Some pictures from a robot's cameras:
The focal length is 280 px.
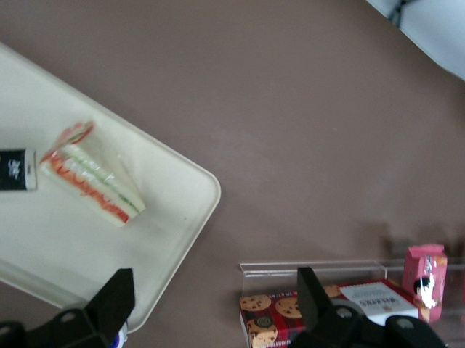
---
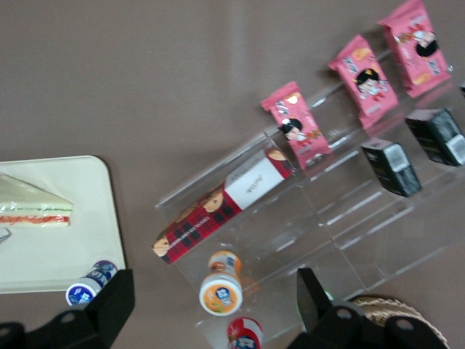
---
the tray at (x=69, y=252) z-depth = 55 cm
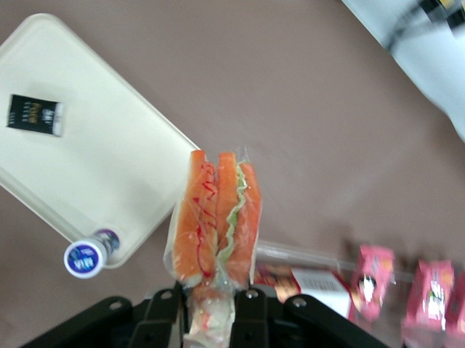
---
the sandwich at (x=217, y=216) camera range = 14 cm
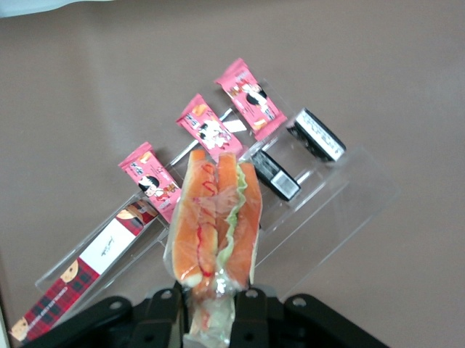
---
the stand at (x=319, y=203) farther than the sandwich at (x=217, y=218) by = 35 cm
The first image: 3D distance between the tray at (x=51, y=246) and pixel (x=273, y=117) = 37 cm
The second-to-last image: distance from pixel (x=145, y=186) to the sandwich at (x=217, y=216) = 38 cm
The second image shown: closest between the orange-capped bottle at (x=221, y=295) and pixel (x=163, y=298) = the orange-capped bottle at (x=221, y=295)
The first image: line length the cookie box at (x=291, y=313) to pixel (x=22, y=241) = 38 cm
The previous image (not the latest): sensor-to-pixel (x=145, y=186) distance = 49 cm
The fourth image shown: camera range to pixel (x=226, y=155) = 20 cm
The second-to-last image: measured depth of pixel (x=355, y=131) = 51 cm
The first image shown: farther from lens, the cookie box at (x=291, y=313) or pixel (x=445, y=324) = pixel (x=445, y=324)
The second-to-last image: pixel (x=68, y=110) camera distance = 47 cm
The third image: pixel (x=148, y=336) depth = 8 cm
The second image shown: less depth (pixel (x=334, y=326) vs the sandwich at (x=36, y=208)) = pixel (x=334, y=326)
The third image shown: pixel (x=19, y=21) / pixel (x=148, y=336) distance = 59 cm
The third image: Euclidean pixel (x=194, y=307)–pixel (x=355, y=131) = 48 cm
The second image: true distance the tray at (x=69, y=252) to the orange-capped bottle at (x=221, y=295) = 37 cm
